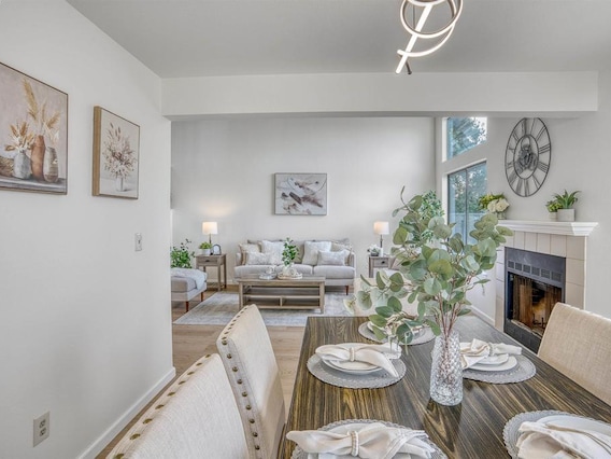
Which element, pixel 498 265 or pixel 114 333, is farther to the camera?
pixel 498 265

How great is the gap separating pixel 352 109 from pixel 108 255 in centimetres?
181

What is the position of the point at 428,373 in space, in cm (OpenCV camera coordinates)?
(42, 49, 116)

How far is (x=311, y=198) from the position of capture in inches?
247

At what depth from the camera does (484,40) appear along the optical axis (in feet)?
6.31

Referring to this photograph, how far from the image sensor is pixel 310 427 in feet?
2.84

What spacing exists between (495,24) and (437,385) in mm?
1810

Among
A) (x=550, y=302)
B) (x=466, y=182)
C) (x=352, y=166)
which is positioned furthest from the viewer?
(x=352, y=166)

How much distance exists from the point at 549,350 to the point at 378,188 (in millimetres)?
5021

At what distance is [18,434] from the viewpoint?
1.44 m

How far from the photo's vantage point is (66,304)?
1.68 metres

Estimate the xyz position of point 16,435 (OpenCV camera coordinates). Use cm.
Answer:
(-116, 83, 143)

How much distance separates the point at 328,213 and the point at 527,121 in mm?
3596

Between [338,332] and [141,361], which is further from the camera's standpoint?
[141,361]

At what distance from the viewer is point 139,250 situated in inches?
90.5

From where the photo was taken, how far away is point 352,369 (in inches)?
44.5

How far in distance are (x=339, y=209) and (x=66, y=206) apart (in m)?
4.93

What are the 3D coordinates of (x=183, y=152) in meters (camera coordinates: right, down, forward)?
(-2.25, -1.42, 6.45)

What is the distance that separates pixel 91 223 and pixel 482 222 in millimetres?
1851

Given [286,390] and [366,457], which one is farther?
[286,390]

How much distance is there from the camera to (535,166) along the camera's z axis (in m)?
3.09

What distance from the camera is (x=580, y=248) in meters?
2.46

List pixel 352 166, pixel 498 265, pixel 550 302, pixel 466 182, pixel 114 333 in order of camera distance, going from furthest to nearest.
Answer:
1. pixel 352 166
2. pixel 466 182
3. pixel 498 265
4. pixel 550 302
5. pixel 114 333
